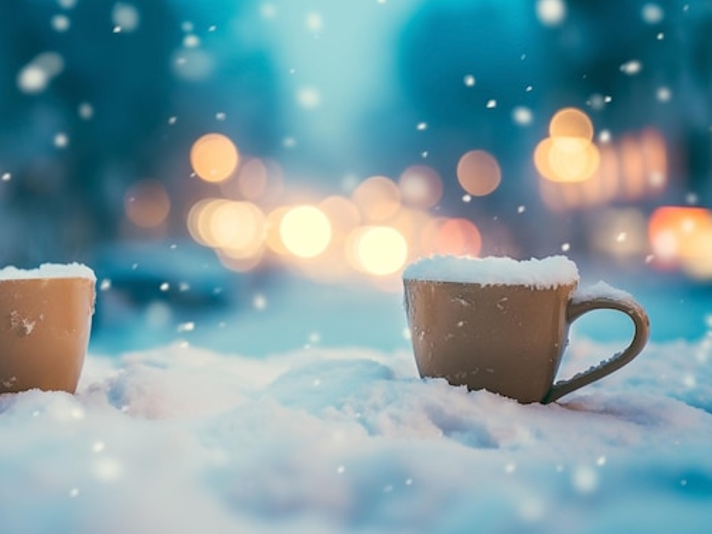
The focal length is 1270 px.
Q: distance between the mug handle at pixel (x=615, y=360) and the coffee mug at pixel (x=508, y=322) (cm)? Digits only. 5.7
What's the distance from my viewpoint to the coffee mug at pixel (x=508, y=322) (cm)? Digits only. 60.9
Estimate the distance between the camera and the mug handle at pixel (x=615, y=360). [cm] Digits only. 61.7
distance camera point (x=21, y=306)
[cm] Digits only. 61.7
Please tell me the depth of point (x=416, y=404) as seen from the camera. [cm] Digits only. 57.3
How do point (x=384, y=291) and point (x=179, y=404) compare, which is closer to the camera? point (x=179, y=404)
I'd like to know the distance between point (x=21, y=306) and point (x=384, y=291). [cm] Digits only. 35.6
